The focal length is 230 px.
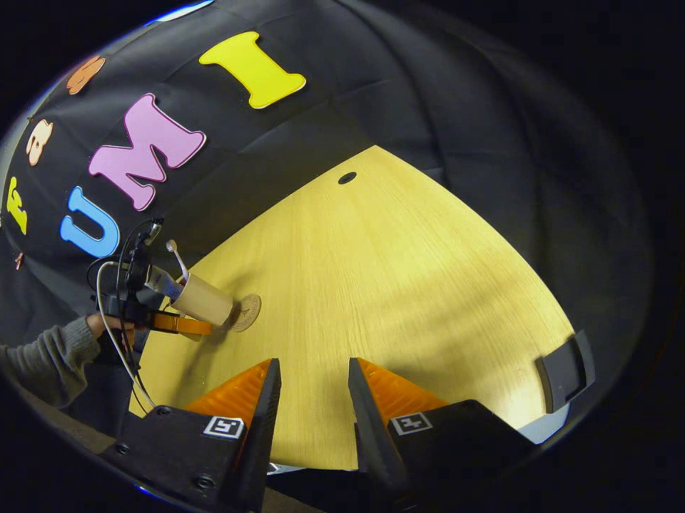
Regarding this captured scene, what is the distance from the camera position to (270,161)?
59.3 cm

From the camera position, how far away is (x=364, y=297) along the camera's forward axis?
28.1cm

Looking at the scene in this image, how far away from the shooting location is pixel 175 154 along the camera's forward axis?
0.465 metres

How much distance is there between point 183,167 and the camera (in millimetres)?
505

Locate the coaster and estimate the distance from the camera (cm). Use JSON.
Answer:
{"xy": [247, 312], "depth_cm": 39.6}

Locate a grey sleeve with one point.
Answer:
(47, 357)

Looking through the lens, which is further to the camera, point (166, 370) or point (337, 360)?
point (166, 370)

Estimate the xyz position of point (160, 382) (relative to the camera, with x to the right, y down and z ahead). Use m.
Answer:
(-0.489, 0.408, 0.393)

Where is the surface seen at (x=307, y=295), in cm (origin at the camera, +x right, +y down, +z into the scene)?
(-5.2, 6.8, 34.4)

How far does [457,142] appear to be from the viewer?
1.527ft

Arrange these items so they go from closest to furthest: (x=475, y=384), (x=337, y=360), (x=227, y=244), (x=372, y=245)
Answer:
(x=475, y=384) < (x=337, y=360) < (x=372, y=245) < (x=227, y=244)

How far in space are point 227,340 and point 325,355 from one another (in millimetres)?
236

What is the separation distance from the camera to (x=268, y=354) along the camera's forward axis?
0.296 metres

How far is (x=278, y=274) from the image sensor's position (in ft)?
1.404

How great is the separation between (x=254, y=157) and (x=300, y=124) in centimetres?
17.3

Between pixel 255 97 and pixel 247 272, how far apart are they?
20.62 inches

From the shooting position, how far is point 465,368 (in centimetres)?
15.7

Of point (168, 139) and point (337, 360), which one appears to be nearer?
point (337, 360)

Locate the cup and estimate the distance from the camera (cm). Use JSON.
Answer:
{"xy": [204, 299], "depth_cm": 34.2}

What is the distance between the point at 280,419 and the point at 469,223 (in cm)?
36.1
